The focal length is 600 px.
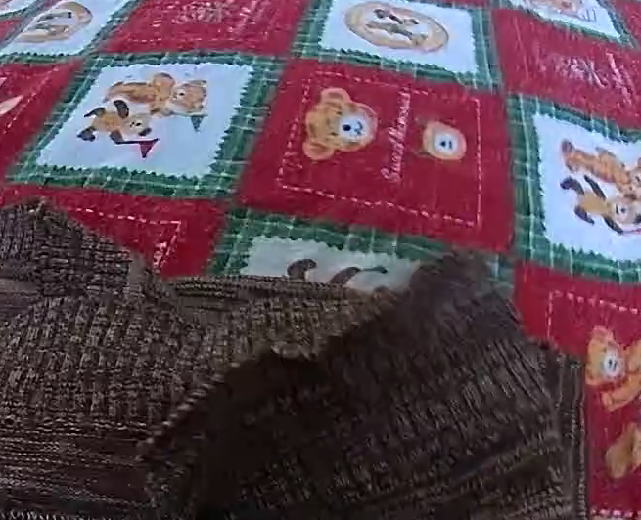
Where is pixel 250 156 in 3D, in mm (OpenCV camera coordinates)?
(-24, -37, 215)

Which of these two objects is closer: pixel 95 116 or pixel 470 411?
pixel 470 411

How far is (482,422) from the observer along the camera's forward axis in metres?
0.128

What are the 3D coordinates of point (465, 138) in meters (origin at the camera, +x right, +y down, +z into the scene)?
(0.058, -0.048, 0.229)

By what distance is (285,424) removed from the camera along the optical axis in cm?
12.4

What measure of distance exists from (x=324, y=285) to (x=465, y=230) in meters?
0.057

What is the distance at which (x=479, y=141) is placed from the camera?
0.750ft

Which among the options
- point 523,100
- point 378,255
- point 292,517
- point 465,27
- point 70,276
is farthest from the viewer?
point 465,27

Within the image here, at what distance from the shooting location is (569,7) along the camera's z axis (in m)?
0.335

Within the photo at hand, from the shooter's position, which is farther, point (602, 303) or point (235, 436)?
point (602, 303)

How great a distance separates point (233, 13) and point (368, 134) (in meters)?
0.122

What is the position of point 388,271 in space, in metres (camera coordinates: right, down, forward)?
(0.021, 0.003, 0.185)

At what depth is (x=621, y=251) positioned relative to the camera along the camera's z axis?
0.645ft

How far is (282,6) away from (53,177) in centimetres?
15.9

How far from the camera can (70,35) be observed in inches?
11.66

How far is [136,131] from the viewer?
226 mm

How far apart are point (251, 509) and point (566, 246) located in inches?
5.49

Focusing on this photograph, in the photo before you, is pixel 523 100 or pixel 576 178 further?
pixel 523 100

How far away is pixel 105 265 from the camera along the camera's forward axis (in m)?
0.165

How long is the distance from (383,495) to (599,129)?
19.7 centimetres

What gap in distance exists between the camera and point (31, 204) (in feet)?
0.602

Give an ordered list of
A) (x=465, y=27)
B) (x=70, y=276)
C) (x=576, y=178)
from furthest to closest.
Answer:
(x=465, y=27), (x=576, y=178), (x=70, y=276)

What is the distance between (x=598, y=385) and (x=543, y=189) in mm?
80
